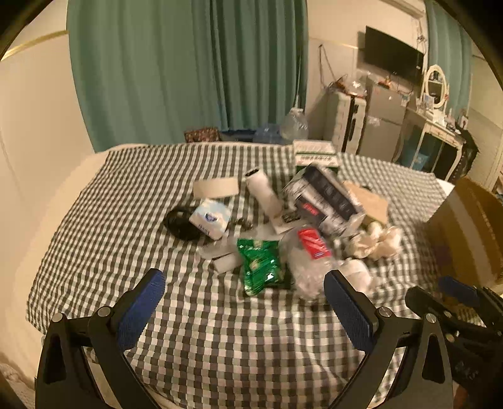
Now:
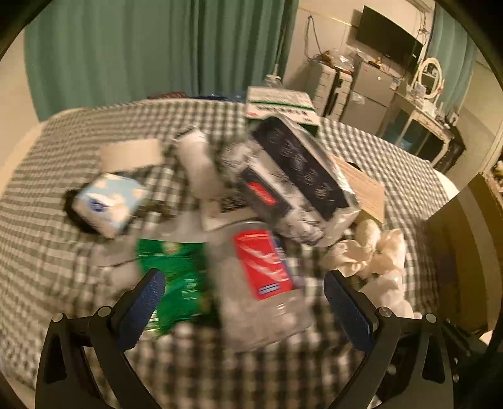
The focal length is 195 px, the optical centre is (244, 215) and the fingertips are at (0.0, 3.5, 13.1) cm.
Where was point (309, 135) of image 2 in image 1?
[333, 173]
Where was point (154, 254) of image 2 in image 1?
[248, 247]
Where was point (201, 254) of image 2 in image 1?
[276, 247]
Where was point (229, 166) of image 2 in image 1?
[289, 195]
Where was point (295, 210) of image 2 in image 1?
[329, 217]
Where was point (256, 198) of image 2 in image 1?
[307, 212]
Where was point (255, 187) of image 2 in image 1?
[306, 206]
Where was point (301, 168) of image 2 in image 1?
[330, 193]
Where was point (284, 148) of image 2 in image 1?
[320, 182]
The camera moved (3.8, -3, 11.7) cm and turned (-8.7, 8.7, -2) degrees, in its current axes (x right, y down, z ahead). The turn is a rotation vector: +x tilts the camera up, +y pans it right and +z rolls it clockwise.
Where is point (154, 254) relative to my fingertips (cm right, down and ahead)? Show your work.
Match in image 1: (248, 247)
Lens distortion: too large to triangulate
Depth by eye ≈ 14.1 cm
Right of the camera ≈ -7.1 cm
Down from the camera ≈ 3.0 cm
From the fingertips = (right, down, depth) - fingertips = (-7.1, 3.0, 14.1) - (0.0, 3.5, 13.1) = (-7.1, -0.5, 1.0) cm
If I closed now, would that point be between the fingertips? no
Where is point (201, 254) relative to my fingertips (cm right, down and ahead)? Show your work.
Match in image 1: (276, 247)
Lens distortion: small
Corrected for the turn = (276, 247) rotated by (8.7, -8.7, 2) degrees = (245, 217)
Parallax in x = 245 - 201 = 44 px
Pixels from centre = 245 - 244 = 1 px
Depth = (focal length * move right - pixels from centre * move ahead) / parallax = (195 * 3.8 - 1 * 11.7) / 44 = (741 - 11.7) / 44 = 729.3 / 44 = 16.6 cm
Right of the camera = (x - centre x) * depth / focal length = (201 - 244) * 16.6 / 195 = -3.7 cm
Down from the camera = (y - centre y) * depth / focal length = (254 - 215) * 16.6 / 195 = 3.3 cm
From the fingertips = (right, down, depth) - fingertips = (-3.7, 3.3, 16.6) - (0.0, 3.5, 13.1) = (-3.7, -0.2, 3.5) cm
If I closed now, would that point be between the fingertips? no
